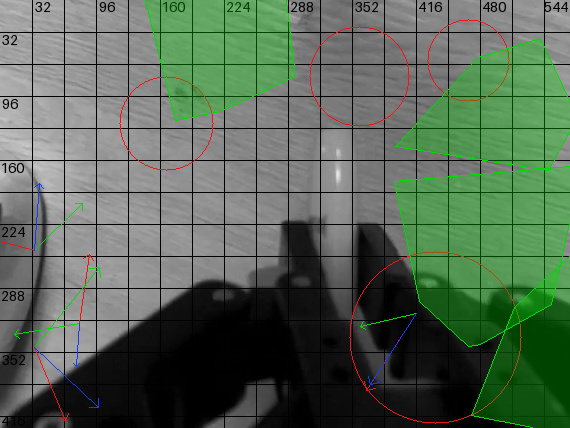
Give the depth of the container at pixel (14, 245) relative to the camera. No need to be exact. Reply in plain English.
The container at pixel (14, 245) lies at roughly 11 inches from the camera.
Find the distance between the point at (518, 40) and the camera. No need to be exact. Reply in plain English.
Along the camera's viewing axis, the point at (518, 40) is 12 inches out.
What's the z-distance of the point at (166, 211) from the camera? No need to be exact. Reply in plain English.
Seen from the camera, the point at (166, 211) lies at a depth of 13 inches.
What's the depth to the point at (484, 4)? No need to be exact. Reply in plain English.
The point at (484, 4) sits 11 inches from the camera.
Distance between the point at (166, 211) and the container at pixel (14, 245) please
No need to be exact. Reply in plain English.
The estimated distance from the container at pixel (14, 245) to the point at (166, 211) is 3 inches.
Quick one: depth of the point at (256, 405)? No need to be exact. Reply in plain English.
The distance from the camera to the point at (256, 405) is 13 inches.
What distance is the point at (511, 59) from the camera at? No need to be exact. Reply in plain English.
The estimated depth of the point at (511, 59) from the camera is 12 inches.
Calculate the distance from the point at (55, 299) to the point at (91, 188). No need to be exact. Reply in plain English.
From the point at (55, 299) to the point at (91, 188) it is 3 inches.
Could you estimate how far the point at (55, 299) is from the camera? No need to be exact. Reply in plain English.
From where the picture was taken, the point at (55, 299) is about 13 inches away.
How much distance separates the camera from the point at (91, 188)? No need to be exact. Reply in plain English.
Judging by eye, the point at (91, 188) is 13 inches from the camera.
